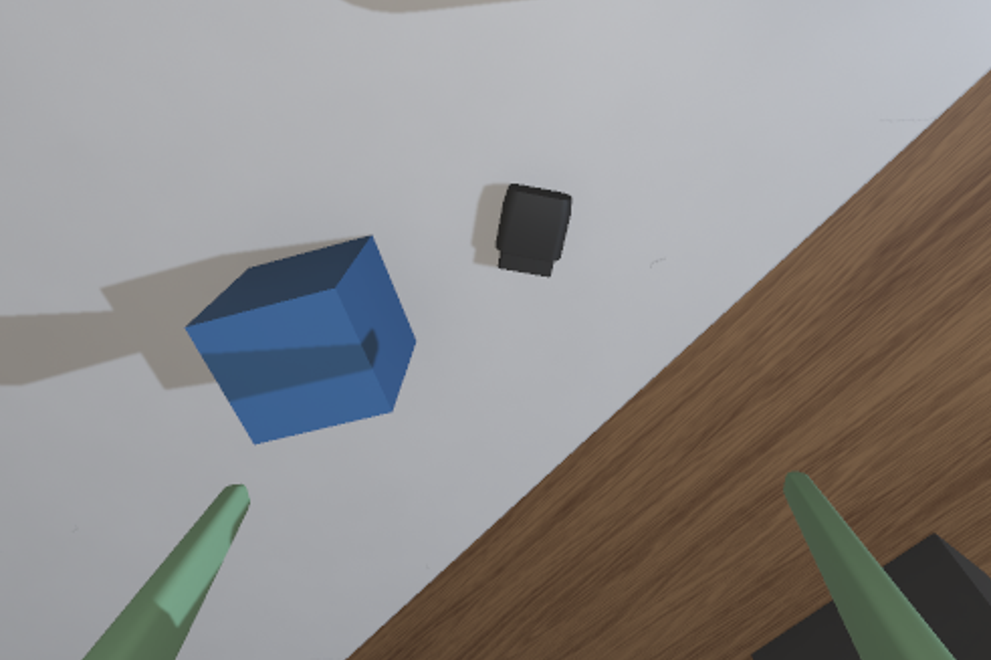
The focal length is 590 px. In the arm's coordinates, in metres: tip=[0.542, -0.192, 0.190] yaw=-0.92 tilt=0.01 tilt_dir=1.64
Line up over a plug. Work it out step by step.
Plug: at (531, 229)
Going straight down, the gripper lands at: (523, 265)
Error right in the image: about 0.002 m
Error up in the image: about 0.015 m
Image right, in the arm's axes = (cos(yaw), sin(yaw)) = (cos(-0.92), sin(-0.92)) = (0.606, -0.796)
Image up, in the arm's axes = (-sin(yaw), cos(yaw)) = (0.796, 0.606)
Move = error right * image right + error up * image up = 0.002 * (0.606, -0.796) + 0.015 * (0.796, 0.606) = (0.013, 0.007) m
Target = tip + move = (0.542, -0.192) + (0.013, 0.007) = (0.555, -0.185) m
Distance to move = sqrt(0.013^2 + 0.007^2) = 0.015 m
Lined up before moving (within 0.02 m)? 0.015 < 0.02, so yes
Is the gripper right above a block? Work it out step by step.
Block: at (307, 342)
Going straight down, the gripper lands at: (523, 265)
Error right in the image: about -0.067 m
Error up in the image: about -0.009 m
Image right, in the arm's axes = (cos(yaw), sin(yaw)) = (cos(-0.92), sin(-0.92)) = (0.606, -0.796)
Image up, in the arm's axes = (-sin(yaw), cos(yaw)) = (0.796, 0.606)
Move = error right * image right + error up * image up = -0.067 * (0.606, -0.796) + (-0.009) * (0.796, 0.606) = (-0.048, 0.048) m
Target = tip + move = (0.542, -0.192) + (-0.048, 0.048) = (0.494, -0.144) m
Distance to move = sqrt((-0.048)^2 + 0.048^2) = 0.068 m
Lined up (within 0.02 m)? 0.068 >= 0.02, so no
